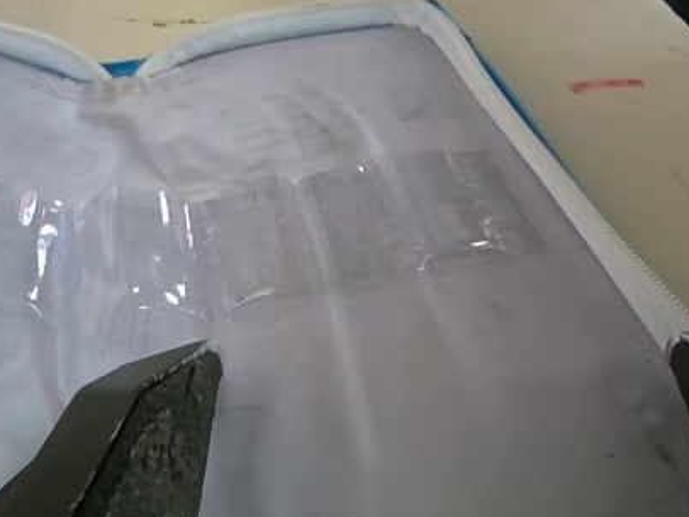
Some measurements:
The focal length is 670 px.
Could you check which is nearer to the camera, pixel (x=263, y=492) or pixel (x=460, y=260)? pixel (x=263, y=492)
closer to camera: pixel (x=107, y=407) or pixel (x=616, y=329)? pixel (x=107, y=407)
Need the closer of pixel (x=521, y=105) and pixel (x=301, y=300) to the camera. pixel (x=301, y=300)
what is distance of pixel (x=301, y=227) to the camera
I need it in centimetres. about 11.8 cm
